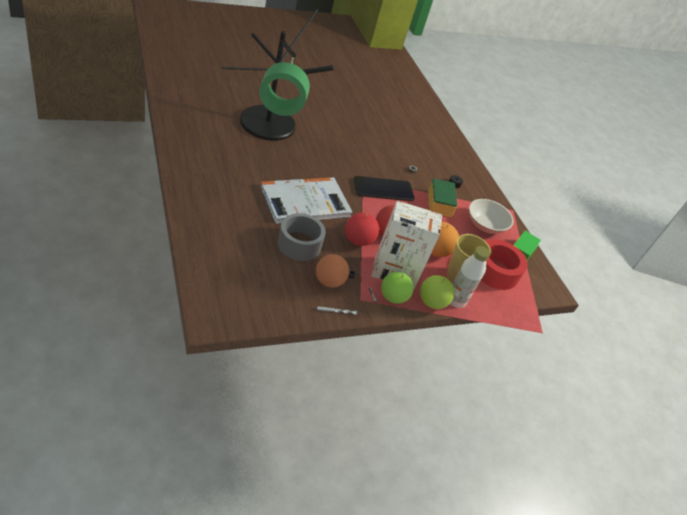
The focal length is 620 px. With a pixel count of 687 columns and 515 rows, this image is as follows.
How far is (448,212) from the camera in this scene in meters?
1.505

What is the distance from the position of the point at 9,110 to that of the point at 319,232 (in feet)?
5.642

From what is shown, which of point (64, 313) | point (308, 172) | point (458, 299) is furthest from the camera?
point (64, 313)

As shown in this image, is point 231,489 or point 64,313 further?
point 64,313

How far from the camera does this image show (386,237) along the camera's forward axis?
1234 millimetres

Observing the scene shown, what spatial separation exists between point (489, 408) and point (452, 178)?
30.52 inches

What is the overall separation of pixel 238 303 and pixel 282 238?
179mm

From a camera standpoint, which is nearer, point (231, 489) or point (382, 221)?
point (382, 221)

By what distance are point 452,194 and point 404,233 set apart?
348 millimetres

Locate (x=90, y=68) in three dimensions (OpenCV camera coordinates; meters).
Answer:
(-0.938, -0.702, 2.312)

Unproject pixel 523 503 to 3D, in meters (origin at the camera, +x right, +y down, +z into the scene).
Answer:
(0.503, 0.688, 1.745)

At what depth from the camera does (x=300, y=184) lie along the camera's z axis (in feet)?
4.756

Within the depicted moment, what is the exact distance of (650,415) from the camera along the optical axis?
81.69 inches

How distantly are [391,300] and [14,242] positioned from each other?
4.426 ft

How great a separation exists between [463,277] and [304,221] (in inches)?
13.98

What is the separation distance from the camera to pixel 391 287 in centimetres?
123.8

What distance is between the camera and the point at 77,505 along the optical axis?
4.840ft

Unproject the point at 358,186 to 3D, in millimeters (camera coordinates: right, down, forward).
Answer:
(36, -171, 1505)

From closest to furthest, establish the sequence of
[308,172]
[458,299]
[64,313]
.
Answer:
1. [458,299]
2. [308,172]
3. [64,313]

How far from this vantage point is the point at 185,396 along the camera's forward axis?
1.736m

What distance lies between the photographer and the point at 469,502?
5.608 ft

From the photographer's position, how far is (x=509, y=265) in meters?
1.427
